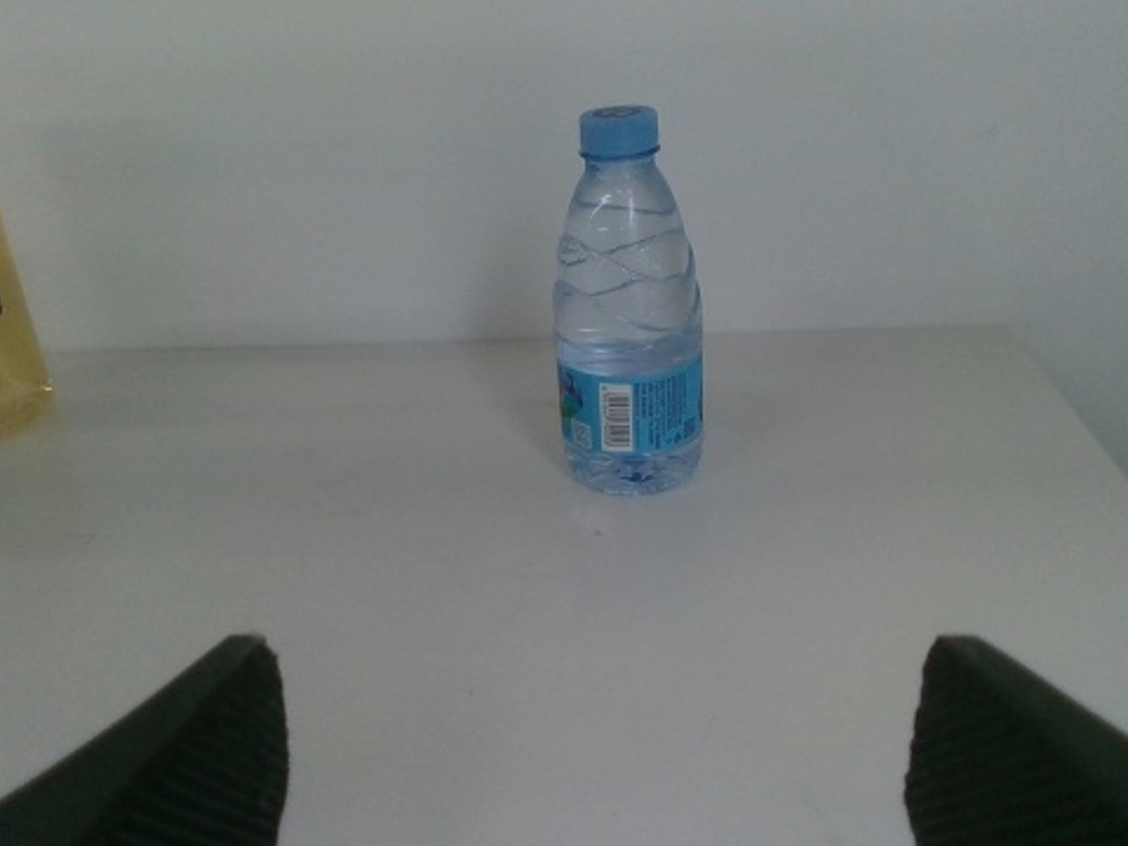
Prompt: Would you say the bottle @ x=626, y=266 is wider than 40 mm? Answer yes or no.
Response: yes

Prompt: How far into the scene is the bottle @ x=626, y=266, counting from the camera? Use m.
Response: About 0.445 m from the camera.

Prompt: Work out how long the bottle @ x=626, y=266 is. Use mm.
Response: I'd say 170 mm.

